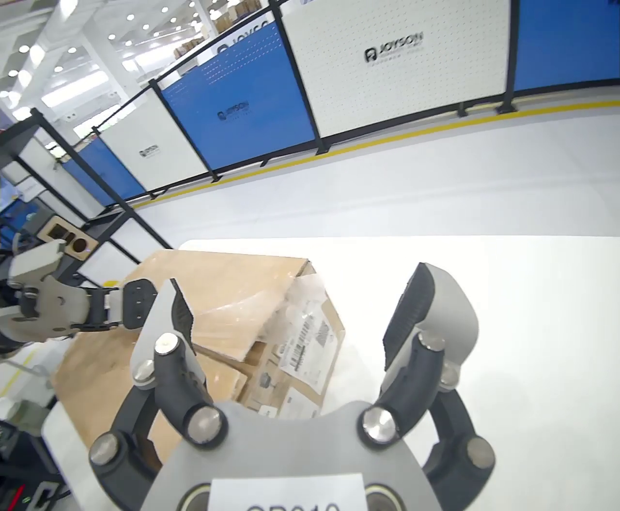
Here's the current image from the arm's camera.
Could you estimate how far point (459, 282) is from the camera, in centimeters?
32.3 cm

Does point (434, 70) appear deeper in the image than the printed label seen at (305, 339)? True or false?
true

depth from camera for point (329, 88)
I need it in centimeters.
195.9 cm

What depth would a depth sensor at the camera report for the box seen at (227, 285), in centimeters?
26.2 cm

I'd like the distance from the camera to point (265, 304). I need it in centimeters.
21.7 cm

How far back from the lens is point (553, 175), in centimeters?
109.8 cm

How far off is point (351, 144) from whoever took this picture, in centimeters?
226.3 cm

